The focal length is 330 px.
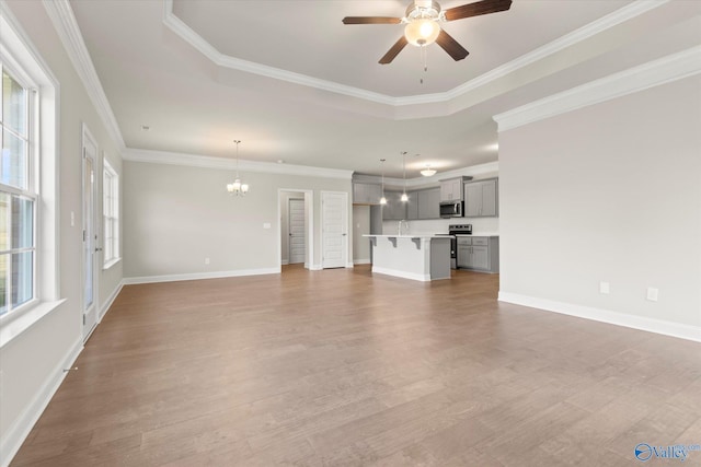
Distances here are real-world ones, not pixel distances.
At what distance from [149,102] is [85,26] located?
1613 mm

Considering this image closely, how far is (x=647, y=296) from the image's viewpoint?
11.0ft

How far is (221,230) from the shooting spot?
24.3ft

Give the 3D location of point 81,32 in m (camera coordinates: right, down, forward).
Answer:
(-2.16, -1.62, 2.64)

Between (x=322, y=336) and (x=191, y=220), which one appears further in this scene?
(x=191, y=220)

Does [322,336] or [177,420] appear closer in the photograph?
[177,420]

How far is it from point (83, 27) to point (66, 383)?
8.80 ft

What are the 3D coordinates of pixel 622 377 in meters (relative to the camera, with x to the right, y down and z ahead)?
(1.94, 1.03, 2.34)

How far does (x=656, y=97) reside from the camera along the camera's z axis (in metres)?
3.29

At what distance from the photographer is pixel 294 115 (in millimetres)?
4531

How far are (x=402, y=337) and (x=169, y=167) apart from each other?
6.13 meters

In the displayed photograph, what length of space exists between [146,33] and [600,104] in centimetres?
460

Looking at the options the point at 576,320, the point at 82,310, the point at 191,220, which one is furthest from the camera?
the point at 191,220

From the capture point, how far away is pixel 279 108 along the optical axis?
4.28m

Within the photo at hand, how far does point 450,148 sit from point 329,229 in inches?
149

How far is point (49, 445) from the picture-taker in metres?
1.62

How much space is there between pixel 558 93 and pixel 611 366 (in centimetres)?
307

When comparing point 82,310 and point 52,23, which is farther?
point 82,310

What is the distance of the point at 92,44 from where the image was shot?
2.80 meters

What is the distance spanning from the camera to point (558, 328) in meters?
3.45

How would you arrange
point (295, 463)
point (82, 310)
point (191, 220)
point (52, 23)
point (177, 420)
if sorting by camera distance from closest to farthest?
point (295, 463) → point (177, 420) → point (52, 23) → point (82, 310) → point (191, 220)

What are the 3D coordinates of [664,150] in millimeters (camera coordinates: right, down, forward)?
(3093, -820, 3238)

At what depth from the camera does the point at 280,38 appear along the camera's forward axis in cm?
319
